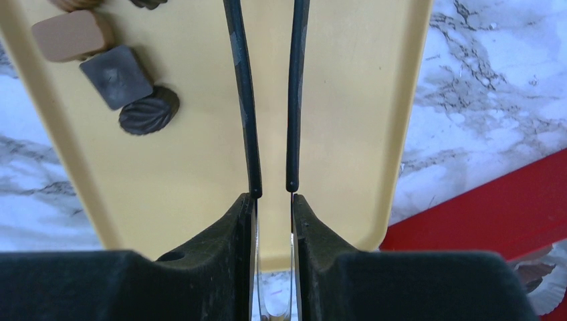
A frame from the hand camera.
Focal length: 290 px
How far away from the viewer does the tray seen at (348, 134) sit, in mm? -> 201 mm.
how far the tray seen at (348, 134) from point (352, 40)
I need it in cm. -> 6.1 cm.
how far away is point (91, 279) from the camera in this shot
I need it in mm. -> 32 mm.
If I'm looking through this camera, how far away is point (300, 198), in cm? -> 13.2 cm.
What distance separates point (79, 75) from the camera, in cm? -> 16.3 cm.
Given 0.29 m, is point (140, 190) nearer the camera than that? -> Yes.
